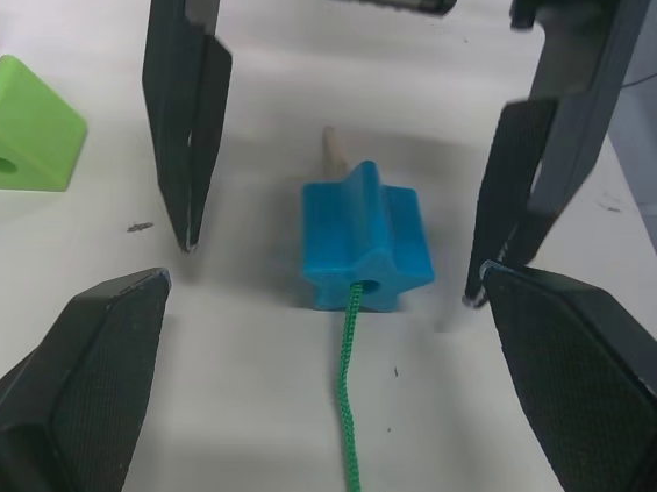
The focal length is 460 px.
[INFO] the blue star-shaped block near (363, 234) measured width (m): 0.031
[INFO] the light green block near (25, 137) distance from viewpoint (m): 0.128
